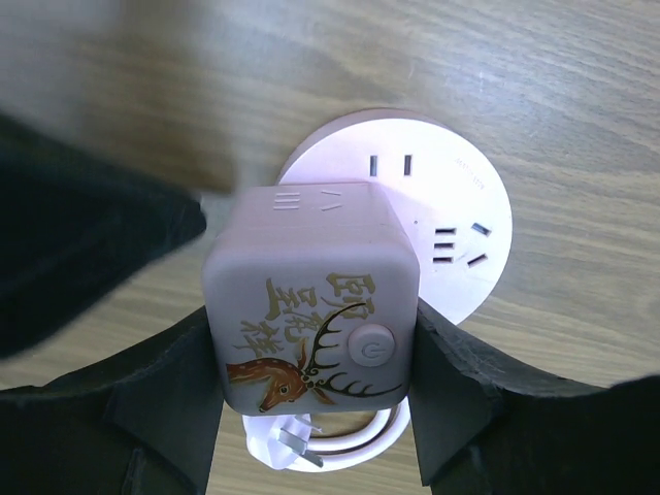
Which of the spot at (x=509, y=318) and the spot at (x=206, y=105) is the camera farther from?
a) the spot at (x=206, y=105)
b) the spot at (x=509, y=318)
b
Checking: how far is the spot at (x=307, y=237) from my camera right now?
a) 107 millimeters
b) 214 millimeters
a
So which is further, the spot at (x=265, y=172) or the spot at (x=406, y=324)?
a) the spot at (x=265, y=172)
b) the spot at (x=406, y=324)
a
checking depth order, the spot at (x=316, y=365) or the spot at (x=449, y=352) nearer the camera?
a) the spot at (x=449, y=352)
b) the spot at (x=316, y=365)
a
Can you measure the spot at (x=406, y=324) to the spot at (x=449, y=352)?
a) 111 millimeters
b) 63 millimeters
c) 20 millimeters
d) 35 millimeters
c
